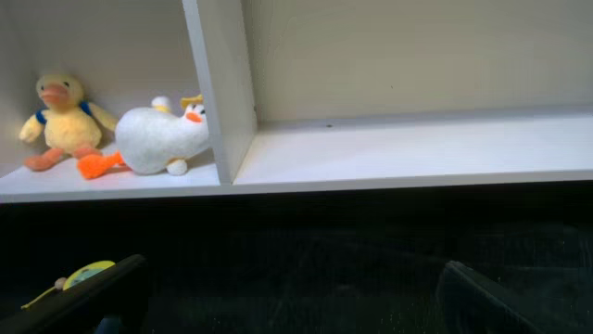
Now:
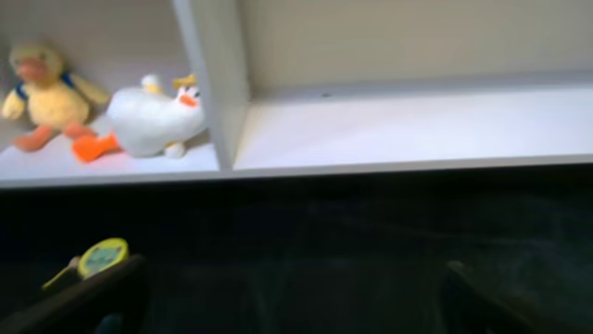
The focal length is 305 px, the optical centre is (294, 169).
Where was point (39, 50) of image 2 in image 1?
[63, 79]
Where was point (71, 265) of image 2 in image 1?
[56, 286]
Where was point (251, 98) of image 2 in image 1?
[257, 129]
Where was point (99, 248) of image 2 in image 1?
[88, 269]
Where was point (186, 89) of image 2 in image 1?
[193, 107]
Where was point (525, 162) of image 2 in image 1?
[539, 179]
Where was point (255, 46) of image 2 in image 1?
[262, 79]
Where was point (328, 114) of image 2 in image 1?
[332, 140]
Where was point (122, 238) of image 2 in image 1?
[113, 261]
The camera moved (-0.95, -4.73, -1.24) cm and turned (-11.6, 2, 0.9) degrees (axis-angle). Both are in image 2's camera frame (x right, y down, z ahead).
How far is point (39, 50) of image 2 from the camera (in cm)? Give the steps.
Match in image 1: (63, 79)
Lens distortion: small
Without the rotation = (63, 79) rotated by (11.6, -2, -0.9) degrees = (22, 7)
Disparity in y = 7 - 50 = -43 px
Pixels from centre = 7 - 169 = -162 px
Depth = (focal length · move down - pixels from centre · move ahead) / disparity = (305 · (-4.73) - (-162) · (-1.24)) / (-43) = (-1442.65 - 200.88) / (-43) = -1643.53 / (-43) = 38.2 cm
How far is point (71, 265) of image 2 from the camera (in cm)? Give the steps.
Match in image 1: (56, 286)
Lens distortion: small
Without the rotation = (56, 286) rotated by (11.6, -2, -0.9) degrees = (54, 225)
Disparity in y = 225 - 265 = -40 px
Pixels from centre = 225 - 169 = 56 px
Depth = (focal length · move down - pixels from centre · move ahead) / disparity = (305 · (-4.73) - 56 · (-1.24)) / (-40) = (-1442.65 - (-69.44)) / (-40) = -1373.21 / (-40) = 34.3 cm
